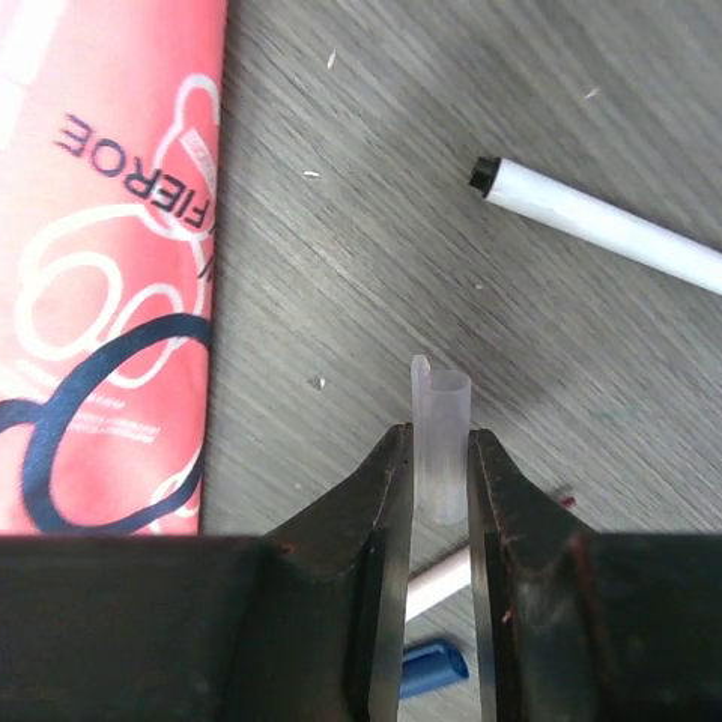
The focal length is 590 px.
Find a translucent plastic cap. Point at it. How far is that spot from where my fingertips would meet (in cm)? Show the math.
Where the fingertips would meet: pixel (440, 438), depth: about 14.9 cm
Translucent plastic cap: pixel (442, 391), depth: about 13.4 cm
Ahead = object depth - fingertip depth = 13.4 - 14.9 = -1.5 cm
Right of the fingertips: about 0.1 cm
Down from the fingertips: about -1.2 cm
Straight-line distance = sqrt(ahead^2 + right^2 + down^2) = sqrt((-1.5)^2 + 0.1^2 + (-1.2)^2) = 1.9 cm
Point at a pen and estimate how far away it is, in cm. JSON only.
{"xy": [512, 187], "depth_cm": 13.1}
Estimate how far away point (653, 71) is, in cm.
12.8
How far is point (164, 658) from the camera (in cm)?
3.0
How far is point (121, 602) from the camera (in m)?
0.032
